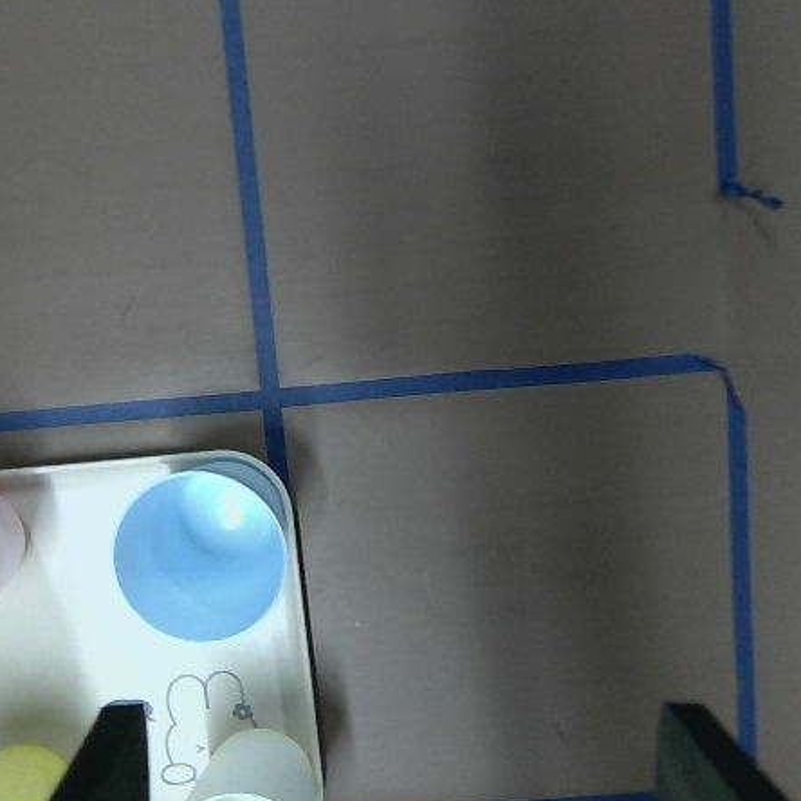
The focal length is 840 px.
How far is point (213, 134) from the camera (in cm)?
41.3
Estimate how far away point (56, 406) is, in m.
0.433
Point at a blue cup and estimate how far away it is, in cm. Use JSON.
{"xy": [199, 552], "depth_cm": 43.6}
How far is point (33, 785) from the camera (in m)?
0.415
